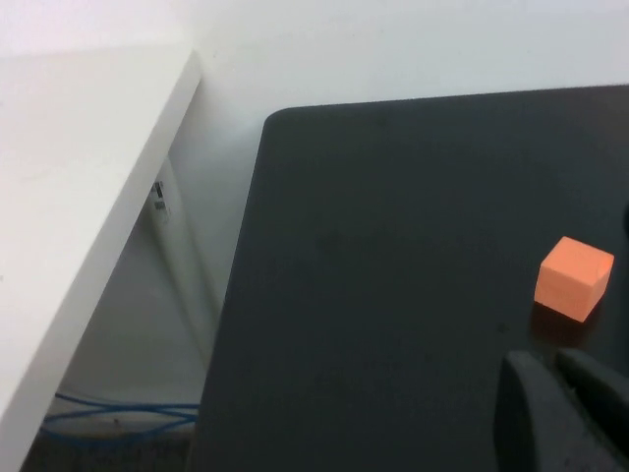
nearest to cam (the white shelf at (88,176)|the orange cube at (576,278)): orange cube
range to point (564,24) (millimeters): 556
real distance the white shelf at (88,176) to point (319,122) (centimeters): 24.3
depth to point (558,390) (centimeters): 9.6
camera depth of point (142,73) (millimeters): 565
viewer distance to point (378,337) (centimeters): 38.8
